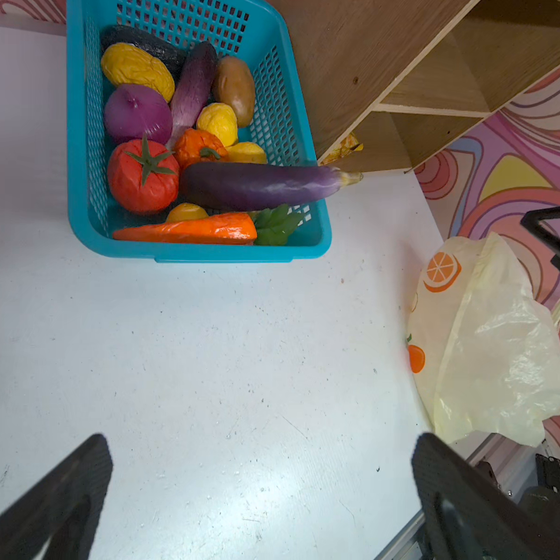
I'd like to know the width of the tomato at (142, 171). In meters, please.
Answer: 0.070 m
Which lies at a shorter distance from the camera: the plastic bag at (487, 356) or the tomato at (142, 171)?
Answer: The tomato
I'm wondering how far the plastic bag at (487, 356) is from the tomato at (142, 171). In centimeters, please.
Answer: 47.3 cm
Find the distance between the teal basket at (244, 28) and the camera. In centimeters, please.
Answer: 44.7 cm
